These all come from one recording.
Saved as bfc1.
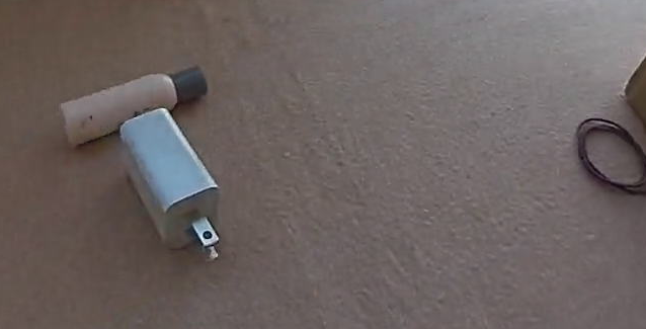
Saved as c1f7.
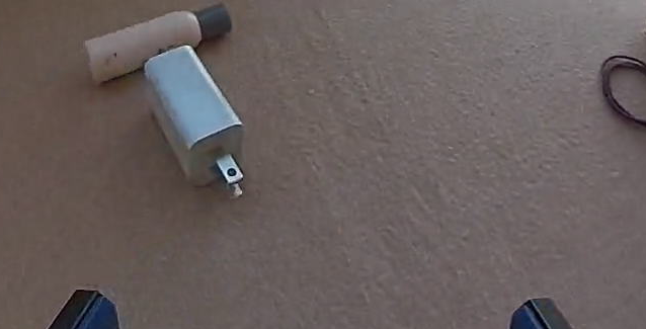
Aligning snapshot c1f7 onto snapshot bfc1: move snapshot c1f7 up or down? down
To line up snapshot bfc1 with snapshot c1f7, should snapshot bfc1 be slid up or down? up
